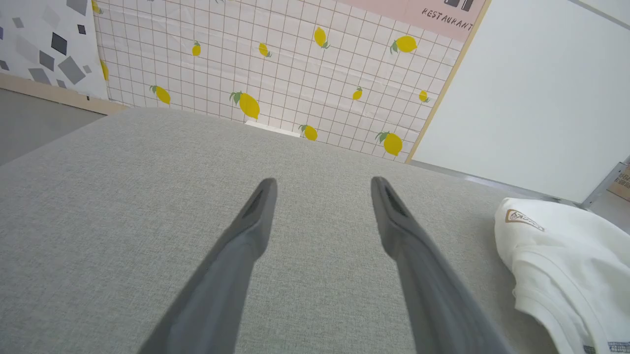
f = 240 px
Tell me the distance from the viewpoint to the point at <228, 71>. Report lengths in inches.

The point at <228, 71> sits about 33.7 inches away.

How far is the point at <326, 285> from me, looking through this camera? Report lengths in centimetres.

Somewhere near 20.5 centimetres.

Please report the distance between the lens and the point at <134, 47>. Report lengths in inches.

About 32.7 inches from the camera.

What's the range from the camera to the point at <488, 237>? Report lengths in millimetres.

I'd say 310 millimetres.

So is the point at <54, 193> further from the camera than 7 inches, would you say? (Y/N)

Y

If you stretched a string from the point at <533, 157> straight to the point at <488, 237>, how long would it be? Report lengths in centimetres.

I get 117.6 centimetres.

